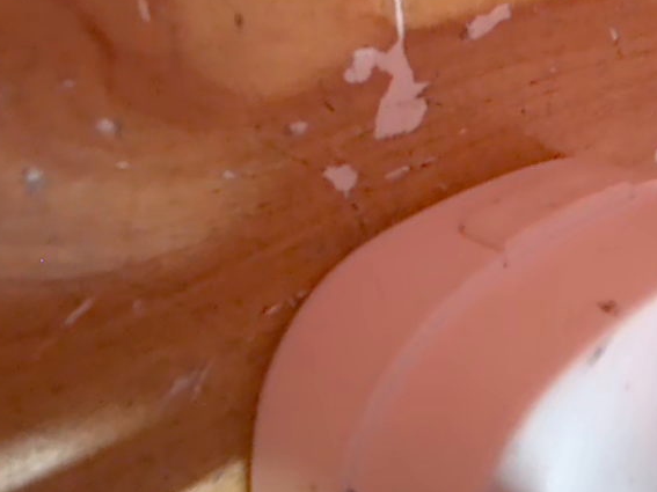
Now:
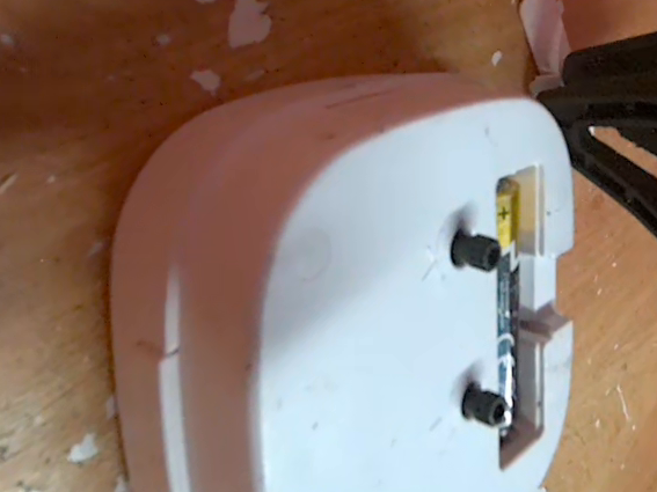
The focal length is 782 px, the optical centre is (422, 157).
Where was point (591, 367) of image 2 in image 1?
out of view
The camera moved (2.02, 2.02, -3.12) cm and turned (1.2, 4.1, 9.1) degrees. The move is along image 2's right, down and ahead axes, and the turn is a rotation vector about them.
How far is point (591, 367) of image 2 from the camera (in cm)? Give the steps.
Match in image 1: out of view, so can't triangulate
Depth by eye ≈ 27.2 cm
